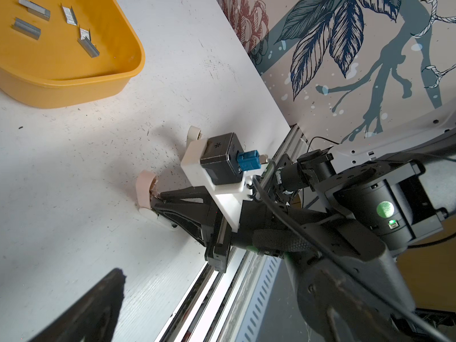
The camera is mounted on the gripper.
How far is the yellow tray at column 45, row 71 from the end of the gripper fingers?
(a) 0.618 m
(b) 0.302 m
b
